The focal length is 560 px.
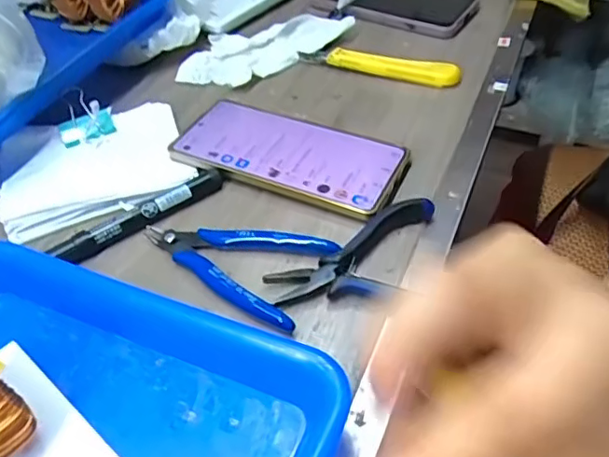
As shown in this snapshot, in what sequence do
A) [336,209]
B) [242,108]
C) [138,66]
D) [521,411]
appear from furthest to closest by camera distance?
[138,66] > [242,108] > [336,209] > [521,411]

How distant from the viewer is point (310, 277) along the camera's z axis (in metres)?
0.33

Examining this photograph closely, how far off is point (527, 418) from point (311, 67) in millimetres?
420

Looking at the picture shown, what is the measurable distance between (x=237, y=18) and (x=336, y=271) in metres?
0.31

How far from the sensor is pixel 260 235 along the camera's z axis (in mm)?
353

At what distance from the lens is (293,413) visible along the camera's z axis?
27.8cm

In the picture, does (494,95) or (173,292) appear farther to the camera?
(494,95)

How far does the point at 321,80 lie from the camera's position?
1.638ft

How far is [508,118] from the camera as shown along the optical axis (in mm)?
1397

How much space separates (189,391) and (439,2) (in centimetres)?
48.9

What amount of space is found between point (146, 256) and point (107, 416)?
4.29 inches

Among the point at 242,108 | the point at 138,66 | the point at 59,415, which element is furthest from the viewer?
the point at 138,66

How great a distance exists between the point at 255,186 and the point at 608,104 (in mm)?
1206

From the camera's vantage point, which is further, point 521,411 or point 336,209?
point 336,209

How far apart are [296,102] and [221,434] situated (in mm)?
288

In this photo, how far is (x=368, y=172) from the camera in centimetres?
39.1

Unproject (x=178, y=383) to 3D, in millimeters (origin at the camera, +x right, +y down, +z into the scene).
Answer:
(-66, 82, 294)

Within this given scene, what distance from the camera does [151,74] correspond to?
505 mm

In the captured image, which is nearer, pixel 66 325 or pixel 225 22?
pixel 66 325

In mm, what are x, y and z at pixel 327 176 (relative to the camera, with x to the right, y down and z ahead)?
(16, -36, 395)

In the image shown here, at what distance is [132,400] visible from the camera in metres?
0.29

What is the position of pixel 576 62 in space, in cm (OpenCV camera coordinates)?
(68.7, -41.8, 144.1)

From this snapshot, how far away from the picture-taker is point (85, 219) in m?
0.38
